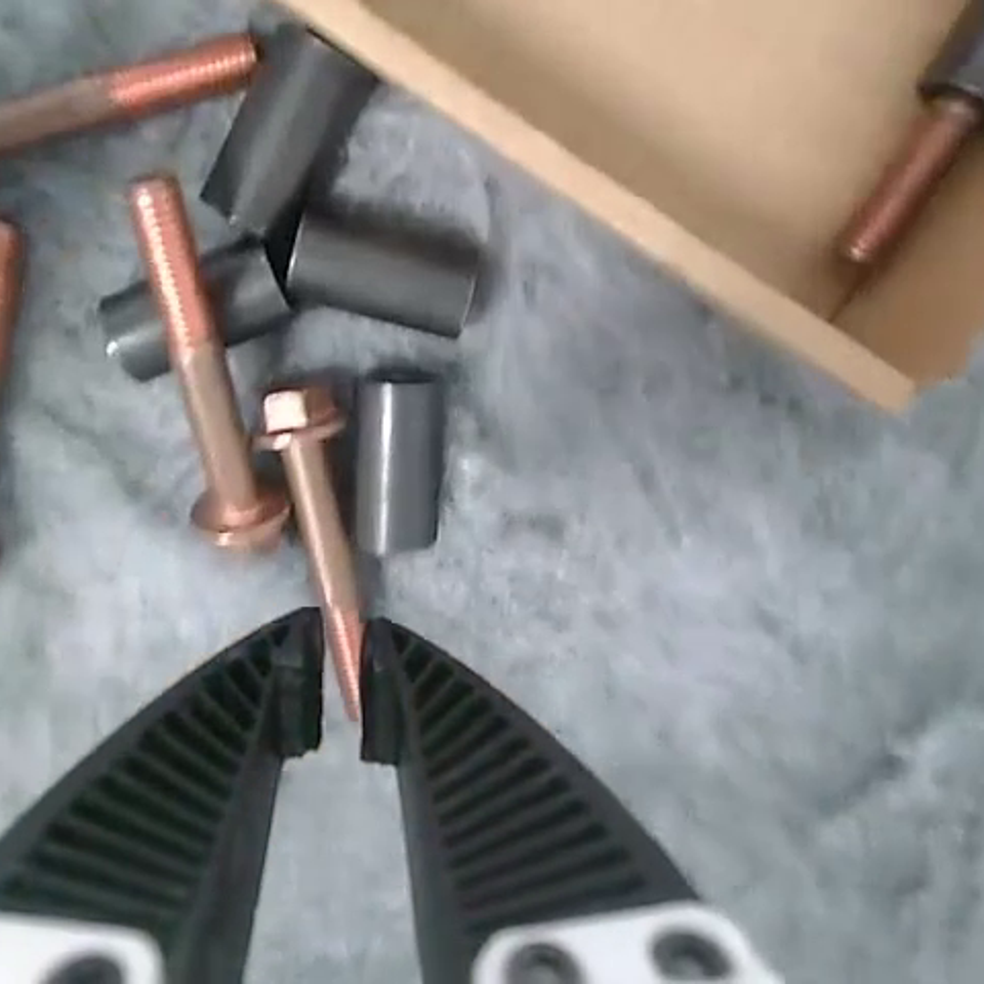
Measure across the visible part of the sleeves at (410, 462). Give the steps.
Actual size ≈ 1.8 cm
Edge pixels: (355, 462), (443, 462)
Size in pixels = 443 − 355 = 88 px
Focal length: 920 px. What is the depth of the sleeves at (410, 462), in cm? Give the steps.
Distance = focal length × actual size / size in pixels = 920 × 1.8 / 88 = 18.8 cm
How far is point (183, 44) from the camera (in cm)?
18.1
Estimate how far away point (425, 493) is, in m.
0.19
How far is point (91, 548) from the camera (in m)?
0.20
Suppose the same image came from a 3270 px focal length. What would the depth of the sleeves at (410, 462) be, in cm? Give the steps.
Distance = focal length × actual size / size in pixels = 3270 × 1.8 / 88 = 66.9 cm
